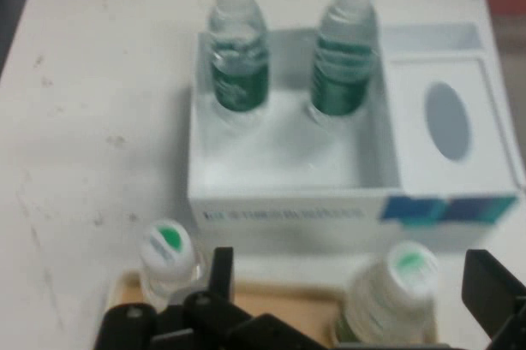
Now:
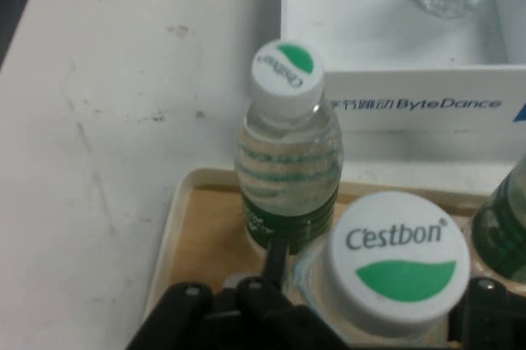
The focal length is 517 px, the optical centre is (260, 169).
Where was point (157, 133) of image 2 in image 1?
[97, 235]
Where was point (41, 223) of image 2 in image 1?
[1, 318]
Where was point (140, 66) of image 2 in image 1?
[83, 174]
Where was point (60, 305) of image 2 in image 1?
out of view
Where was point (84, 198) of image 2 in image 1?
[36, 295]
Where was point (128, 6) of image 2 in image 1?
[74, 119]
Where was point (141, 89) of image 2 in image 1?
[84, 195]
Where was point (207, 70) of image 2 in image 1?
[140, 177]
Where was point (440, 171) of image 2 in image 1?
[323, 262]
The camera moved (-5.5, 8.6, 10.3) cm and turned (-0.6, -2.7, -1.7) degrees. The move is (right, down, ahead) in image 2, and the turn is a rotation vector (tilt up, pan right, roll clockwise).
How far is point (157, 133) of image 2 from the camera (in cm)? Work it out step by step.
In image 1: (97, 235)
Lens distortion: small
With the camera's turn undone = (97, 235) rotated by (0.6, 2.7, 1.7) degrees = (122, 224)
Parallax in y = 224 - 133 = 91 px
Pixels from centre = 224 - 169 = 55 px
Depth = (focal length · move down - pixels from centre · move ahead) / parallax = (517 · 8.6 - 55 · 10.3) / 91 = (4446.2 - 566.5) / 91 = 3879.7 / 91 = 42.6 cm
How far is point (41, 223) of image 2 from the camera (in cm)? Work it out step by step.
In image 1: (1, 318)
Lens distortion: small
With the camera's turn undone = (1, 318) rotated by (0.6, 2.7, 1.7) degrees = (27, 302)
Parallax in y = 302 - 223 = 79 px
Pixels from centre = 302 - 169 = 133 px
Depth = (focal length · move down - pixels from centre · move ahead) / parallax = (517 · 8.6 - 133 · 10.3) / 79 = (4446.2 - 1369.9) / 79 = 3076.3 / 79 = 38.9 cm
